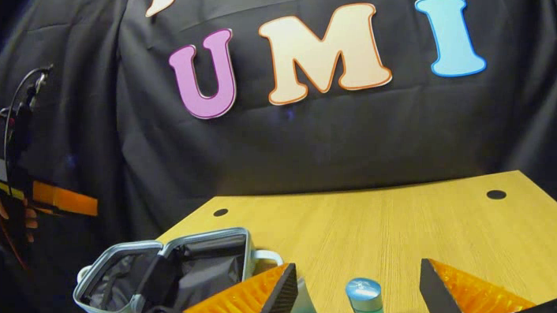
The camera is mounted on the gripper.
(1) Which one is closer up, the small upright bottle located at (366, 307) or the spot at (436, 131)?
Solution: The small upright bottle located at (366, 307).
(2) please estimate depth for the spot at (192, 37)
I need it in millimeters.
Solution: 869 millimeters.
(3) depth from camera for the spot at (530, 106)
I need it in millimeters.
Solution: 479 millimeters.
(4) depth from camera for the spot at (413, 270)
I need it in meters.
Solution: 0.371 meters.
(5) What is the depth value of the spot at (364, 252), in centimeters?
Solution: 47.7 centimeters.
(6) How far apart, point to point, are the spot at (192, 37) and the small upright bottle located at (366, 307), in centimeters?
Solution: 106.5 centimeters.
